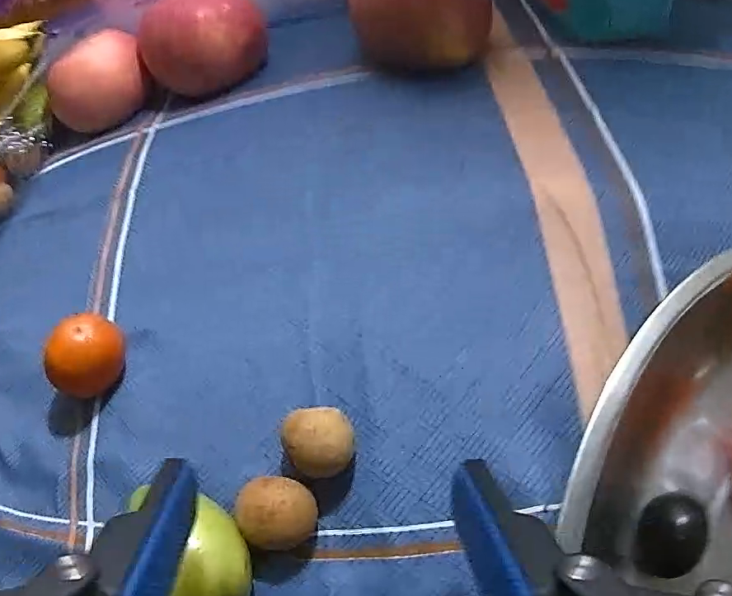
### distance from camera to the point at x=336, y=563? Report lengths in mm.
151 mm

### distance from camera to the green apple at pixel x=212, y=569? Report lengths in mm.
129 mm

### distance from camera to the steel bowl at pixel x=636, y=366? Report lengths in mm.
133 mm

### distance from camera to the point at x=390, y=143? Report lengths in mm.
231 mm

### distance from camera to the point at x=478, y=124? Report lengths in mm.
226 mm

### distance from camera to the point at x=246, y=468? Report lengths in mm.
172 mm

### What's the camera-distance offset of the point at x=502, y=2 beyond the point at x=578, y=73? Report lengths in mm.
52 mm

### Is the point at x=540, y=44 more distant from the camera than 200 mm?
yes

